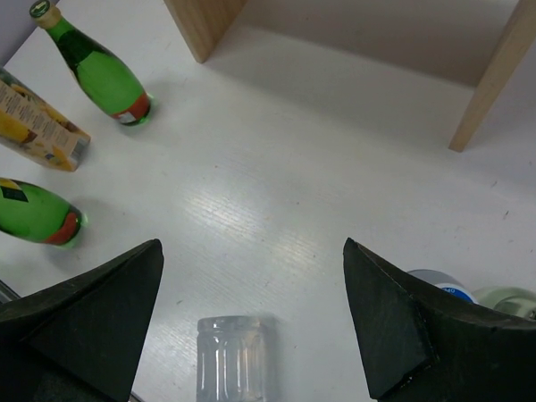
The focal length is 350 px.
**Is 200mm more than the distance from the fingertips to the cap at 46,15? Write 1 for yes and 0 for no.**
0

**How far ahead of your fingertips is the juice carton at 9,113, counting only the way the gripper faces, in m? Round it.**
0.27m.

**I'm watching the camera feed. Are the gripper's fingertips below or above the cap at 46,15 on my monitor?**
Below.

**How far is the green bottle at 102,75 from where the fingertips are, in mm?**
398mm.

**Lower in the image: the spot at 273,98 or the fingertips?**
The fingertips.

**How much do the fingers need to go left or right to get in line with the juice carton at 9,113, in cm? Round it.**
Left 30cm.

